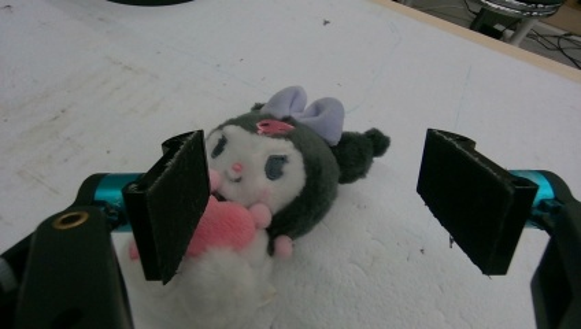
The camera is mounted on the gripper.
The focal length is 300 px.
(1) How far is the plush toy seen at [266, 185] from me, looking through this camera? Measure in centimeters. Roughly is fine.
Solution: About 12 cm
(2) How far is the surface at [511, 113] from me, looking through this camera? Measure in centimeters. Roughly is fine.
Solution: About 25 cm
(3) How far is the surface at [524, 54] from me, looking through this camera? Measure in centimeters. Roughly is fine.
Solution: About 31 cm
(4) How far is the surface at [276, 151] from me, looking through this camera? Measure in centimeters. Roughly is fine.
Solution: About 12 cm
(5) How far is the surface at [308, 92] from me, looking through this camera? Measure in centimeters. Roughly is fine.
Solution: About 23 cm
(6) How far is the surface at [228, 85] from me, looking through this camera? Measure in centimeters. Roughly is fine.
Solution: About 22 cm
